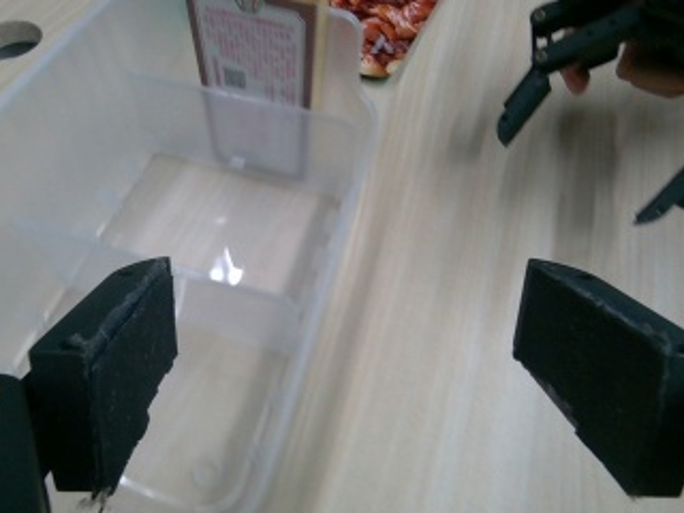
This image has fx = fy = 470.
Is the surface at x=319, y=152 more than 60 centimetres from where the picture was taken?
No.
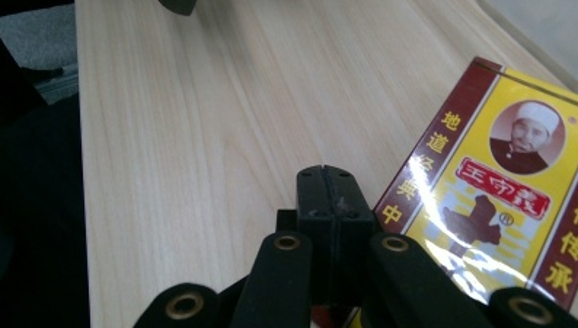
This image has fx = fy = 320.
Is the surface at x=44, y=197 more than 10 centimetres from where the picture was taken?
Yes.
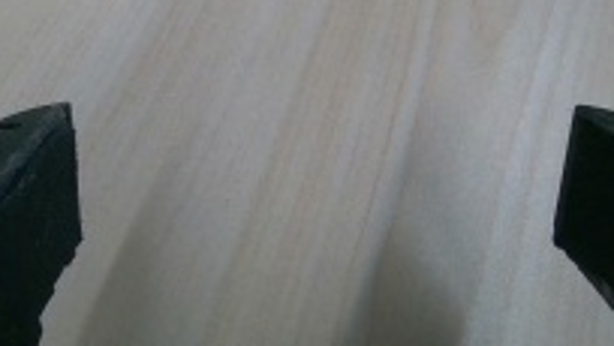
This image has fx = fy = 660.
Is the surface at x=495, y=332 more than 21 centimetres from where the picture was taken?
No.
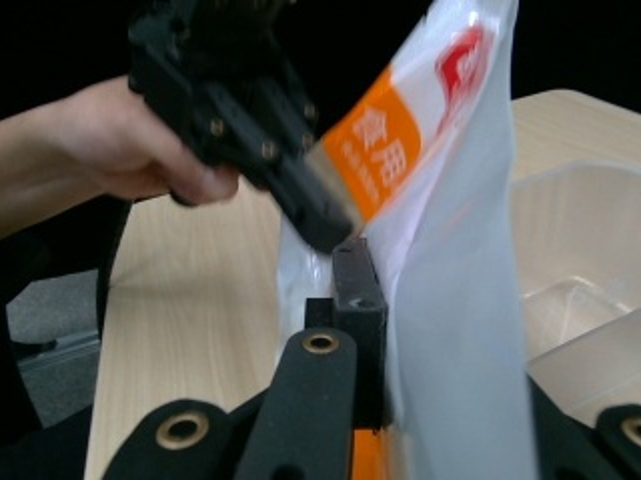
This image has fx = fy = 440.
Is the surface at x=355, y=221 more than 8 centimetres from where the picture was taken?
Yes.
